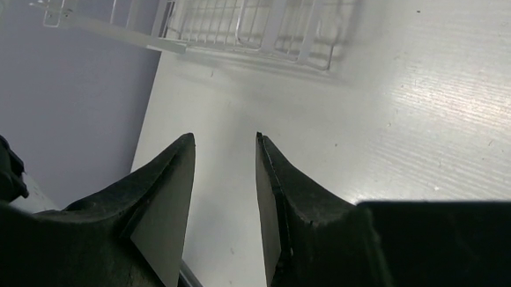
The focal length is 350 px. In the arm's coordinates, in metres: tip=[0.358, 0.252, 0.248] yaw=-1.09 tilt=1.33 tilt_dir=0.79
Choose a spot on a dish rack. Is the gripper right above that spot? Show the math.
Dish rack: at (257, 3)
Spot straight below the gripper: (450, 175)
Gap right in the image ≈ -0.221 m
Gap up in the image ≈ 0.274 m
Image right, in the arm's axes = (cos(yaw), sin(yaw)) = (cos(-1.09), sin(-1.09)) = (0.462, -0.887)
Image up, in the arm's axes = (-sin(yaw), cos(yaw)) = (0.887, 0.462)
Move = gap right · image right + gap up · image up = -0.221 · (0.462, -0.887) + 0.274 · (0.887, 0.462) = (0.141, 0.323) m
Goal = tip + move = (0.358, 0.252) + (0.141, 0.323) = (0.499, 0.575) m
Length of the move = √(0.141² + 0.323²) = 0.352 m
Lined up (within 0.02 m)? 0.352 ≥ 0.02, so no
